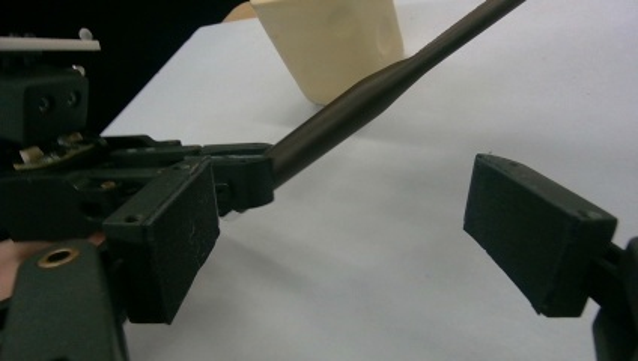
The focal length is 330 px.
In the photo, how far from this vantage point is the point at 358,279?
0.669 ft

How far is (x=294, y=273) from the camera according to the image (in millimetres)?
225

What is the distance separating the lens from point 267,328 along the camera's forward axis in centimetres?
21.0

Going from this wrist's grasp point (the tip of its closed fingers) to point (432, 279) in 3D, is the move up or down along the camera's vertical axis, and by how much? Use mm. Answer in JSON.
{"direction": "down", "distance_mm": 50}

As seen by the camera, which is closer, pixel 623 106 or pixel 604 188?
pixel 604 188

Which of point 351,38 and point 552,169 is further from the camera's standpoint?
point 351,38

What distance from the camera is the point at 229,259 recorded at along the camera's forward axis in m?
0.256

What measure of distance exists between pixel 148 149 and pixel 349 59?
15.4 cm

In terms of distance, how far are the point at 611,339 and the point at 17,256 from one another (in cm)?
20.7

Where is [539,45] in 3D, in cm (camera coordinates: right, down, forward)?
(17.1, -10.4, 25.1)

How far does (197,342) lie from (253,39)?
403mm

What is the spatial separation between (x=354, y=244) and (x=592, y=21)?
0.243 metres

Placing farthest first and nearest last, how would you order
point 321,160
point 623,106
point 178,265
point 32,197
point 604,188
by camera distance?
point 321,160 > point 623,106 > point 604,188 > point 32,197 > point 178,265

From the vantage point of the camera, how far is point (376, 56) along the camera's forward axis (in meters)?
0.255

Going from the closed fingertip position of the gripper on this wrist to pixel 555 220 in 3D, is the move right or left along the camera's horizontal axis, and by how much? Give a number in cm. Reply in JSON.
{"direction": "right", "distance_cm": 4.1}

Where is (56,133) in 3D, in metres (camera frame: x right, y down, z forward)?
(-0.130, -0.023, 0.161)

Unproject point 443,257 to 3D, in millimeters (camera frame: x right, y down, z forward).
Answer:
(72, 45, 190)

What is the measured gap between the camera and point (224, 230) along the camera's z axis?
0.277 metres

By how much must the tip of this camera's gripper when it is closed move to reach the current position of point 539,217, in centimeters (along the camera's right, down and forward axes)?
(4.1, 0.2, -3.9)

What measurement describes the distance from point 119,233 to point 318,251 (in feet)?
0.562

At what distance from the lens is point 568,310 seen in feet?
0.234

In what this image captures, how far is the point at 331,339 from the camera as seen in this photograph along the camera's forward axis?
19.0cm

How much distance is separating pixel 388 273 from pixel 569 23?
9.43 inches

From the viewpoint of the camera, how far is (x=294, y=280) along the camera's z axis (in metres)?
0.222

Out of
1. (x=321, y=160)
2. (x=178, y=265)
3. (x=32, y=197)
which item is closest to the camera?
(x=178, y=265)

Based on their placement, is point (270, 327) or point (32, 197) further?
point (270, 327)

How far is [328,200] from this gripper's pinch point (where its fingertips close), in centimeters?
13.8
